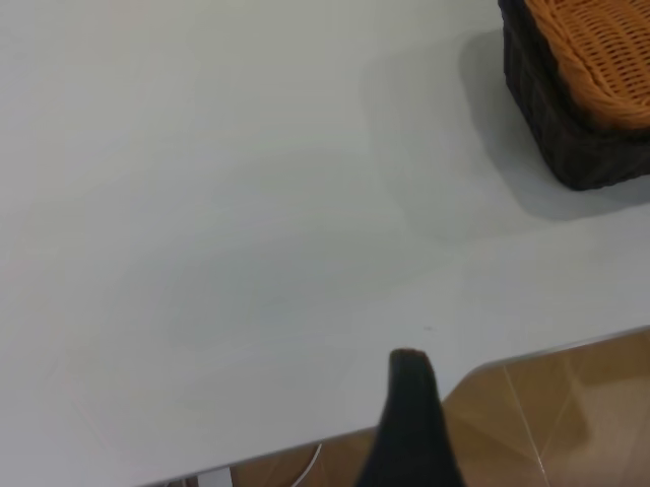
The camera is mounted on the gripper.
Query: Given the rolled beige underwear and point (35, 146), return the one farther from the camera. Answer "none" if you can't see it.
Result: none
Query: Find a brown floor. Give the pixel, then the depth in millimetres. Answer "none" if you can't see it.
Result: (547, 415), 1394 mm
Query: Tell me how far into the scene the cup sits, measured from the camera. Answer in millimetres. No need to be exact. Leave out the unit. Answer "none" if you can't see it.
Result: none
